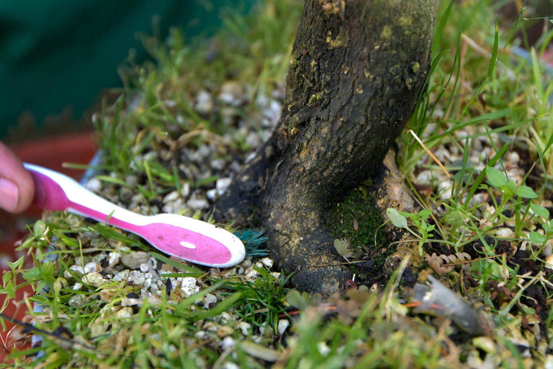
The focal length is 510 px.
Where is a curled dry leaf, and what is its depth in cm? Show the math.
Position in the image: (444, 261)
Edge pixels: (428, 264), (471, 258)
Size in pixels = √((471 - 428)² + (264 - 258)²) = 43 px
Physical size ≈ 1.2 cm
Distance = focal length · physical size / size in pixels = 510 · 1.2 / 43 = 14.2 cm
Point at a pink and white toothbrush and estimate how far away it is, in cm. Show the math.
Position in the image: (146, 227)
Edge pixels: (23, 164), (242, 259)
Size in pixels = √((242 - 23)² + (259 - 164)²) = 239 px
Physical size ≈ 7.5 cm
Distance = focal length · physical size / size in pixels = 510 · 7.5 / 239 = 16.0 cm
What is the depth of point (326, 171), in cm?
15.5
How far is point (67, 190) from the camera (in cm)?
17.0
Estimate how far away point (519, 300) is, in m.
0.145
